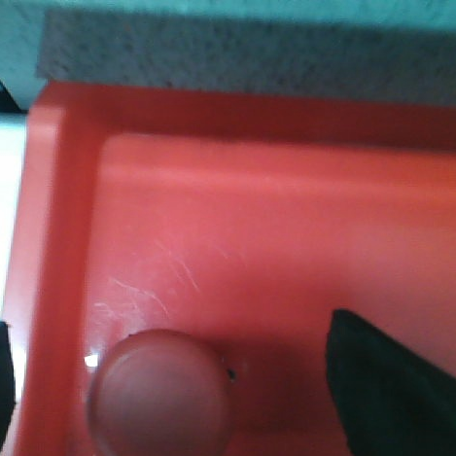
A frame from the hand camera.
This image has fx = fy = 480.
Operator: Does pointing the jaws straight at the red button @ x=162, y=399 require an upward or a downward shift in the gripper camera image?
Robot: down
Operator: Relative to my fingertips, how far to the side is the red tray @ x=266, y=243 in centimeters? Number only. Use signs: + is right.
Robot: 4.0
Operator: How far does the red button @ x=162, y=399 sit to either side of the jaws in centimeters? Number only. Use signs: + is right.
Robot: -0.4
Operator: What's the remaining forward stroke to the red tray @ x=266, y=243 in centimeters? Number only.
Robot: 9.3
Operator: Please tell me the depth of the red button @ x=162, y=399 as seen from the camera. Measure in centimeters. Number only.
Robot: 12.0
